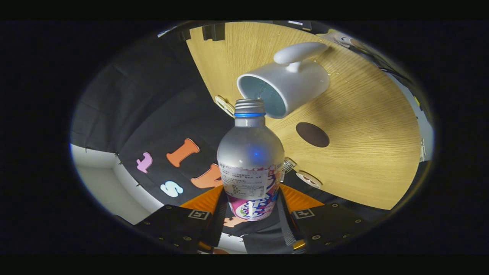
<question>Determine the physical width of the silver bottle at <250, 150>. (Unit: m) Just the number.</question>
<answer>0.056</answer>
